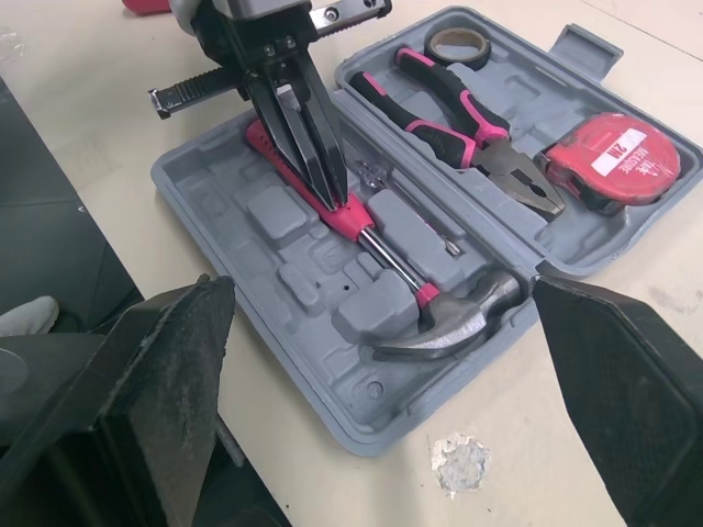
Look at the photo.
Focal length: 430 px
How far back from the lens is the spot at pixel column 656, row 55?
A. 318 millimetres B. 199 millimetres
Answer: A
Measure how much further back the spot at pixel column 682, row 38 is relative to the spot at pixel column 423, row 277.
A. 515 millimetres B. 58 millimetres C. 249 millimetres D. 120 millimetres
Answer: D
Work out how far the spot at pixel column 584, row 89 is from the camera's viewpoint.
A. 124 millimetres B. 254 millimetres
Answer: B
how far away is the spot at pixel column 629, row 282 from the spot at pixel column 584, row 89
A. 117 millimetres B. 56 millimetres C. 26 millimetres
Answer: A
Let me know the depth of the spot at pixel column 169, row 137.
A. 2278 millimetres B. 1123 millimetres C. 553 millimetres D. 273 millimetres
Answer: D
What is the direct line distance between the spot at pixel column 682, row 38 and the spot at pixel column 169, row 137?
A. 379 millimetres B. 538 millimetres
Answer: A
Tell me the distance from the viewpoint to the spot at pixel column 629, row 282.
A. 227 millimetres B. 395 millimetres C. 130 millimetres D. 689 millimetres
Answer: A
what is distance of the spot at pixel column 578, row 213 to the camera
A. 113 millimetres B. 231 millimetres C. 56 millimetres
Answer: B
